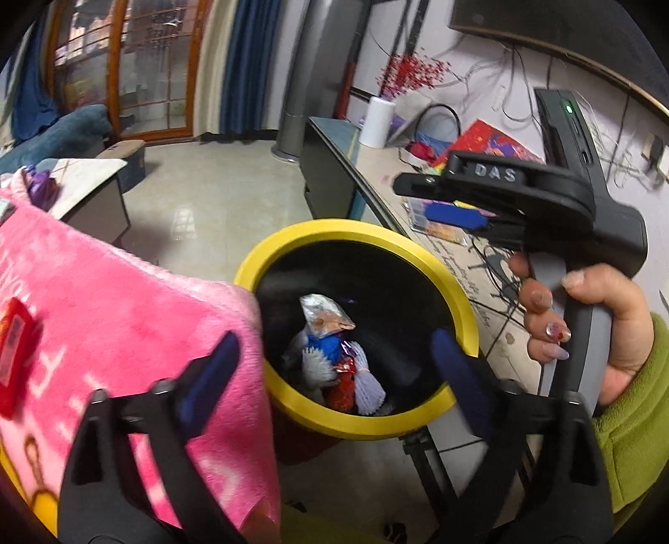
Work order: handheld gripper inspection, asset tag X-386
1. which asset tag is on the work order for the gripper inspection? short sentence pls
The asset tag is X-386.
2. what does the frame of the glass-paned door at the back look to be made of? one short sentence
The door frame looks like it's made of wood.
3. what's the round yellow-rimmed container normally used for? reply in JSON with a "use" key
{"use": "holding trash"}
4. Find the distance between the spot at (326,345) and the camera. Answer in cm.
About 40.9 cm.
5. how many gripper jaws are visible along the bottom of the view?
two jaws
